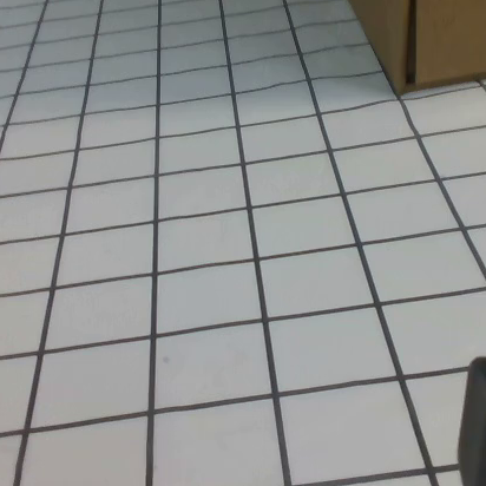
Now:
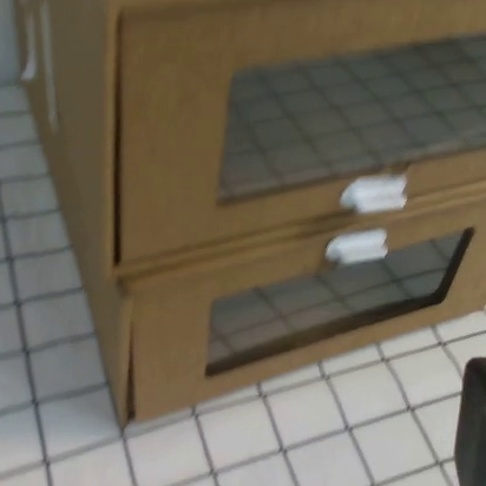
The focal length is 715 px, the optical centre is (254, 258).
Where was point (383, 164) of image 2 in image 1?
out of view
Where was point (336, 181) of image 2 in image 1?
out of view
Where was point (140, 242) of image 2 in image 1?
out of view
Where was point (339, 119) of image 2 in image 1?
out of view
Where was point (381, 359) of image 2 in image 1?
out of view
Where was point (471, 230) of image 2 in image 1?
out of view
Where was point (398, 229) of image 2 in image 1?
out of view
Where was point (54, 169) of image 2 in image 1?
out of view
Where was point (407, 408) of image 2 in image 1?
out of view
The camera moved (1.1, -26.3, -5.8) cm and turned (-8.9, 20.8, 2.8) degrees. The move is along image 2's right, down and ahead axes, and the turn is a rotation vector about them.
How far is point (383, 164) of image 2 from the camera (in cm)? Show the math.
Match in image 1: out of view, so can't triangulate
Depth ≈ 37.3 cm
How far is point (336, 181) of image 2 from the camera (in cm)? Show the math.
Match in image 1: out of view, so can't triangulate
Depth ≈ 36.1 cm
